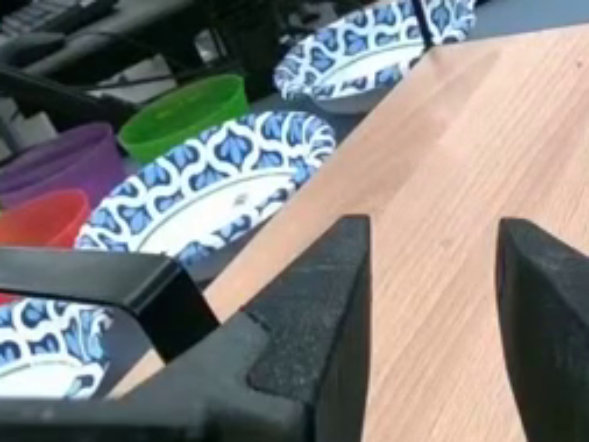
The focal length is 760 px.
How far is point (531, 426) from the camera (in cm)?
8.8
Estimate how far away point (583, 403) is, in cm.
7.2
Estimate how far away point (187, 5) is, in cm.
115.1
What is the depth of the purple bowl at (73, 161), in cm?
68.9
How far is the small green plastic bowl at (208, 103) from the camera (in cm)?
68.0
